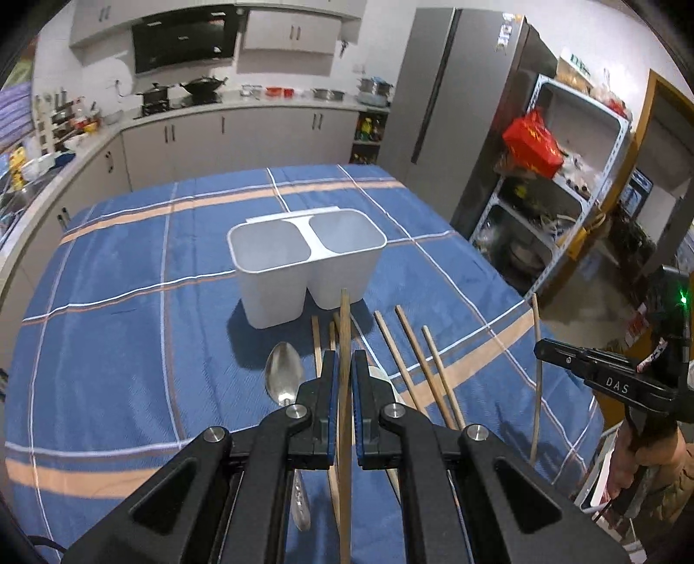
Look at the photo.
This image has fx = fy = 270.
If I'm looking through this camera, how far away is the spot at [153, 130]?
About 128 centimetres.
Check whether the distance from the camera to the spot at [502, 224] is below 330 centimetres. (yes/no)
Yes.
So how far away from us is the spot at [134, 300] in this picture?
About 26 centimetres.
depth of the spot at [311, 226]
About 28 centimetres.
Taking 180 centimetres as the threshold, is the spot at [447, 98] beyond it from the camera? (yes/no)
No.
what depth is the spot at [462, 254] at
About 46 centimetres.
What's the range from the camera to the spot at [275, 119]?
About 173 centimetres.
